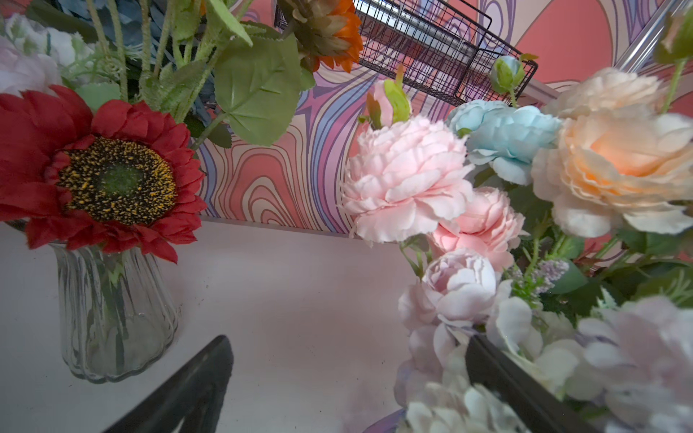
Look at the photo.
**Question:** How far ahead along the tool axis is the green stem @ [119, 35] from the TCP?
[A] 138 millimetres
[B] 96 millimetres
**Answer:** [A] 138 millimetres

**Question:** How far ahead along the tool axis is the vase @ [119, 318] from the TCP?
[A] 124 millimetres
[B] 235 millimetres
**Answer:** [A] 124 millimetres

**Question:** Which way and how far, horizontally and vertically, to line the fingers up with the green stem @ [119, 35]?
[A] left 154 millimetres and down 115 millimetres
[B] left 154 millimetres and up 115 millimetres
[C] right 154 millimetres and up 115 millimetres
[D] right 154 millimetres and down 115 millimetres
**Answer:** [B] left 154 millimetres and up 115 millimetres

**Question:** How far do I shift left or right to line up with the vase @ [119, 318]?
[A] right 241 millimetres
[B] left 241 millimetres
**Answer:** [B] left 241 millimetres

